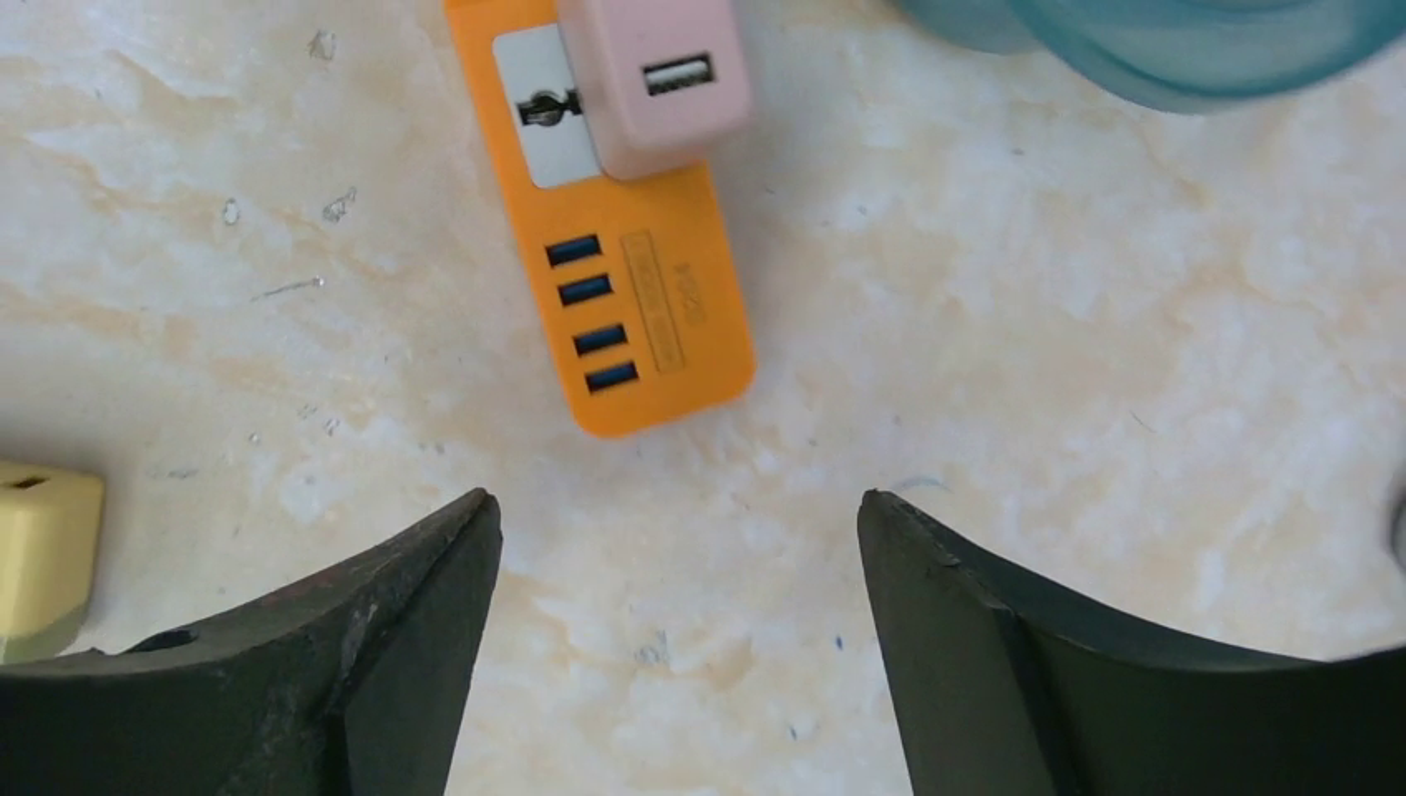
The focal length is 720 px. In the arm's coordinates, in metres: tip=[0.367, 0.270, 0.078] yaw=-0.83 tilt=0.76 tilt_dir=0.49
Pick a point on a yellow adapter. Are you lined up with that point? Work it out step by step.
Yellow adapter: pixel (622, 241)
Spot straight below the gripper: (638, 444)
Gap right in the picture ≈ -0.009 m
Gap up in the picture ≈ 0.056 m
Picture right, in the arm's axes = (cos(yaw), sin(yaw)) = (cos(-0.83), sin(-0.83)) = (0.675, -0.738)
Picture up, in the arm's axes = (-sin(yaw), cos(yaw)) = (0.738, 0.675)
Move = gap right × picture right + gap up × picture up = -0.009 × (0.675, -0.738) + 0.056 × (0.738, 0.675) = (0.035, 0.044) m
New position = tip + move = (0.367, 0.270) + (0.035, 0.044) = (0.402, 0.314) m
Length of the move = √(0.035² + 0.044²) = 0.056 m
Lined up (within 0.02 m)? 0.056 ≥ 0.02, so no
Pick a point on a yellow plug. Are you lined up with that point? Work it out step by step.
Yellow plug: pixel (50, 498)
Spot straight below the gripper: (638, 444)
Gap right in the picture ≈ -0.138 m
Gap up in the picture ≈ -0.004 m
Picture right, in the arm's axes = (cos(yaw), sin(yaw)) = (cos(-0.83), sin(-0.83)) = (0.675, -0.738)
Picture up, in the arm's axes = (-sin(yaw), cos(yaw)) = (0.738, 0.675)
Move = gap right × picture right + gap up × picture up = -0.138 × (0.675, -0.738) + (-0.004) × (0.738, 0.675) = (-0.096, 0.099) m
New position = tip + move = (0.367, 0.270) + (-0.096, 0.099) = (0.271, 0.369) m
Length of the move = √((-0.096)² + 0.099²) = 0.138 m
Lined up (within 0.02 m)? 0.138 ≥ 0.02, so no
